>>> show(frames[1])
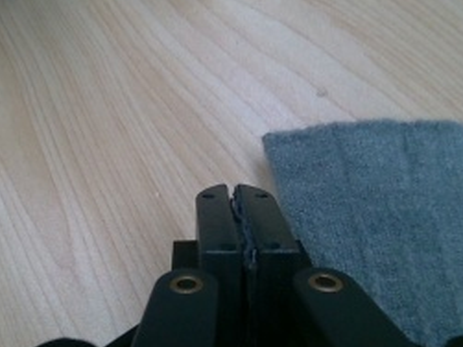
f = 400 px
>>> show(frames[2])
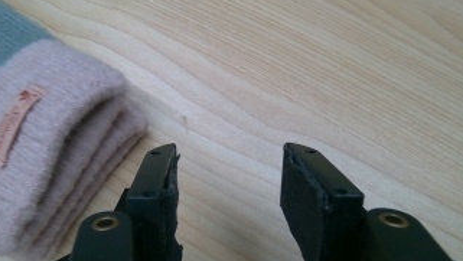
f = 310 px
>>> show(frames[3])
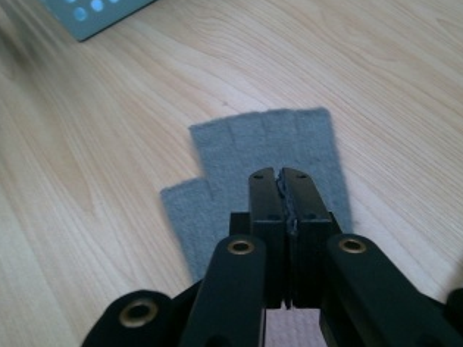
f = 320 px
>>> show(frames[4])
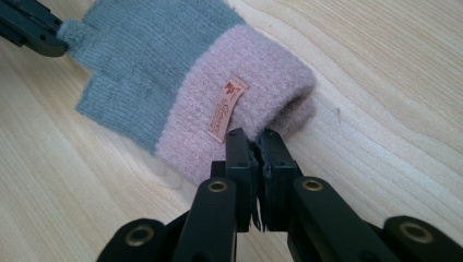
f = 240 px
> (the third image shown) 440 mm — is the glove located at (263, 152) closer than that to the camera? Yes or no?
yes
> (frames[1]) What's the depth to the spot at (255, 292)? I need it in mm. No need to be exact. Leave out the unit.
75
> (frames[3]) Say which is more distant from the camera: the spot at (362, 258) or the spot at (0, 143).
spot at (0, 143)
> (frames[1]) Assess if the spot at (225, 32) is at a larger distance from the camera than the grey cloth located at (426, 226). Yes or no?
yes
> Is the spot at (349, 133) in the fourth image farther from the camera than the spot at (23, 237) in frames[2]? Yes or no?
yes
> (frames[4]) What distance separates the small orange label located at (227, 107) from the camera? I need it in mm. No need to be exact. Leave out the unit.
99
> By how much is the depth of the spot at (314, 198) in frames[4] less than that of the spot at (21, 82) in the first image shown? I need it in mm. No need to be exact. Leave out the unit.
97
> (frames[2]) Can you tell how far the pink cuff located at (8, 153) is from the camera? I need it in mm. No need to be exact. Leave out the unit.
103
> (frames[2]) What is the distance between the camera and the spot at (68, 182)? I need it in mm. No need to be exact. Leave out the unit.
114
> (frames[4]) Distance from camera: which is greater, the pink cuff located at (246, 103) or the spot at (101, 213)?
spot at (101, 213)
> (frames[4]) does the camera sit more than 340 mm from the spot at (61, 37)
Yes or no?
no
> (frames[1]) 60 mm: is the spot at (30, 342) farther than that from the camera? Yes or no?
yes
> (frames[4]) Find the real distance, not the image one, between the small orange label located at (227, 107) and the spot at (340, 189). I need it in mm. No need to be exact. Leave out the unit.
87
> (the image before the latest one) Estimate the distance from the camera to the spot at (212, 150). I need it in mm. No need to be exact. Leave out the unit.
203
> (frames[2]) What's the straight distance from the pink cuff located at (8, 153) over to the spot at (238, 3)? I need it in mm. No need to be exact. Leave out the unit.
144
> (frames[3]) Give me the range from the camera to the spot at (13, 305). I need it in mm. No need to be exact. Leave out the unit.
180
